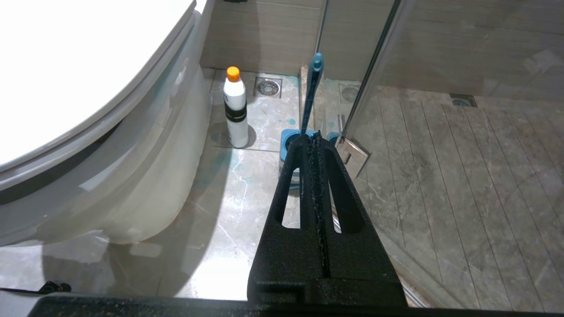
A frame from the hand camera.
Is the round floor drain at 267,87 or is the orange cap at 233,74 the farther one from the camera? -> The round floor drain
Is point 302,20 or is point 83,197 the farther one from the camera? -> Point 302,20
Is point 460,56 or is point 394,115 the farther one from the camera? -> Point 394,115
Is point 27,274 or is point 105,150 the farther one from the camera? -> Point 27,274
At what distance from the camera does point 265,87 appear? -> 106.2 centimetres
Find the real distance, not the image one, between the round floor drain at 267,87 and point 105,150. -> 74.9 centimetres
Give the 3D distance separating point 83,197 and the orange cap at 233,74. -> 44.3 centimetres
